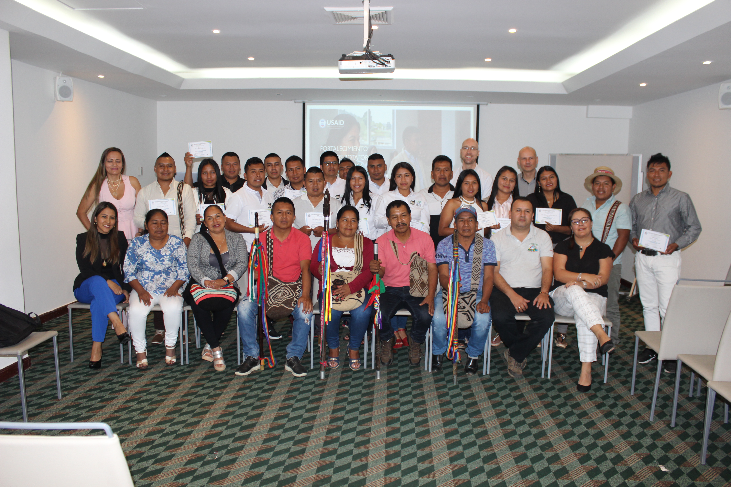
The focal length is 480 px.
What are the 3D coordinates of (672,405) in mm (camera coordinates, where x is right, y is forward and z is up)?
(2097, 3252, -1105)

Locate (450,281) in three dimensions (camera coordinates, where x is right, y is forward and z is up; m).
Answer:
(0.68, 3.83, -0.31)

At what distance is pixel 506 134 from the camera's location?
7.89 metres

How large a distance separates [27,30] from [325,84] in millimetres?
3538

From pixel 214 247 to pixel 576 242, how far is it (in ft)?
10.0

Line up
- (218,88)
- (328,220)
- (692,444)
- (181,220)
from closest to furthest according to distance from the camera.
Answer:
(692,444) → (328,220) → (181,220) → (218,88)

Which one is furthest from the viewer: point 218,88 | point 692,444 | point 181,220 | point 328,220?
point 218,88

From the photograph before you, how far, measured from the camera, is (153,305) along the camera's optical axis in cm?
402

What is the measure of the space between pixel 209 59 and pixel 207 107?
1.89 meters

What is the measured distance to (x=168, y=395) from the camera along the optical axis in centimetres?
351

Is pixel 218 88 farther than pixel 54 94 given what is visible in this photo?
Yes

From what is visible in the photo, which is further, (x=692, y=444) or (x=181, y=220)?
(x=181, y=220)

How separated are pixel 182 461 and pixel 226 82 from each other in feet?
17.7

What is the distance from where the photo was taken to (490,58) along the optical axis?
5863 millimetres

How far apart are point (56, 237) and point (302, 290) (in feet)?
11.4

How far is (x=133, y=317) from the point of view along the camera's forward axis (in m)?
3.95

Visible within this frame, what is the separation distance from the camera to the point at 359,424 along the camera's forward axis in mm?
3109

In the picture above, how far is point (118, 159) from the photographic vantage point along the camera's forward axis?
15.5ft

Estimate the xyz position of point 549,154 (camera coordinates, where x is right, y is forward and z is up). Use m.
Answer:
(3.03, 7.87, 1.47)

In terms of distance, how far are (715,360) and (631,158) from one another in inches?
224

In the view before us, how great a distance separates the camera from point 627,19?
4359mm

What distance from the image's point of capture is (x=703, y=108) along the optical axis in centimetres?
593
